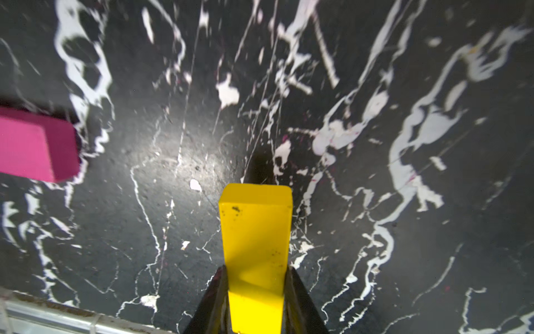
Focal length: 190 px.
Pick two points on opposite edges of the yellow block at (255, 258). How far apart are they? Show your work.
True size ≈ 2.8 cm
Edge pixels: (224, 258), (287, 258)
Size in pixels = 287 − 224 = 63 px
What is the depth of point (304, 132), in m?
0.097
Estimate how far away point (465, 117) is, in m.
0.091
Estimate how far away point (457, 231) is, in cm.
11.2
